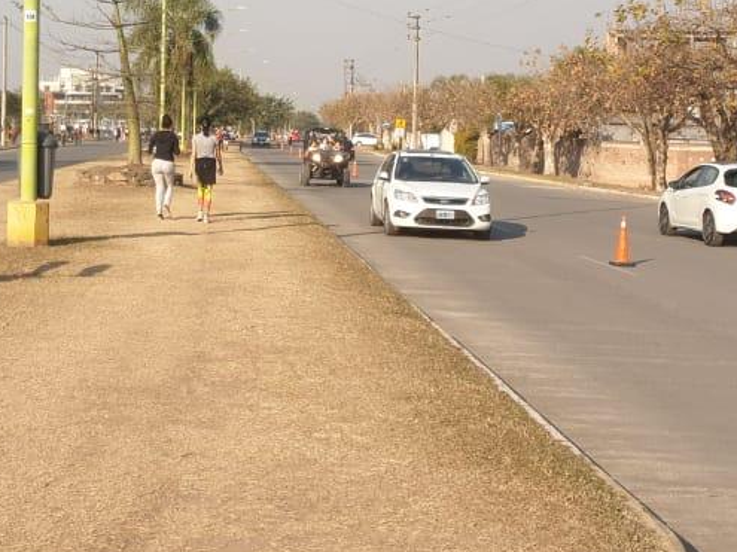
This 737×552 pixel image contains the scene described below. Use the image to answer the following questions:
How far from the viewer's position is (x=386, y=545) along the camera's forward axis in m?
5.54

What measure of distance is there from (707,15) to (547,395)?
3736 centimetres

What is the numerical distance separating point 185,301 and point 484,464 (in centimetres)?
639

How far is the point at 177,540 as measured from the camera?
17.9 feet

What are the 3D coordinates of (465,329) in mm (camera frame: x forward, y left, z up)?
(12871, -844, -466)

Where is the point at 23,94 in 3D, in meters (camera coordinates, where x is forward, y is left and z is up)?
(16.46, 4.02, 2.11)

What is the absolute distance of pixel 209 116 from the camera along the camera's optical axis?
87.7ft

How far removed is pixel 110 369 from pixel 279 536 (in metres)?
3.79

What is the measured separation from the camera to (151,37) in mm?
46855

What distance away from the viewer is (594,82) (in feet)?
187

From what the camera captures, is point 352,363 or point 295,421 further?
point 352,363

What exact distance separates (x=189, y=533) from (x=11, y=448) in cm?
160

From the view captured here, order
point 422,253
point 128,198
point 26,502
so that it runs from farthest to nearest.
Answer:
point 128,198 > point 422,253 > point 26,502

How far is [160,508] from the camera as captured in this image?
19.3 feet

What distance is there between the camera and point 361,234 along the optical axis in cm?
2417

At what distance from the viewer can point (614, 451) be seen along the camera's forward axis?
8.12 meters

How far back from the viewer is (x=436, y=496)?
629 cm

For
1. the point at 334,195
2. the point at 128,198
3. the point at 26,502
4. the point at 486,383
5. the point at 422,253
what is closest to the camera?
the point at 26,502

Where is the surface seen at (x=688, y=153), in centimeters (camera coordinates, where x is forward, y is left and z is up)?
(5902, -1286, 496)

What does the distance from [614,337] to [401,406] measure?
4.78 meters

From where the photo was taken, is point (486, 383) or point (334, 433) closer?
point (334, 433)

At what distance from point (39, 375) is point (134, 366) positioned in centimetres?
72

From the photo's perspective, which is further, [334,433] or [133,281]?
[133,281]
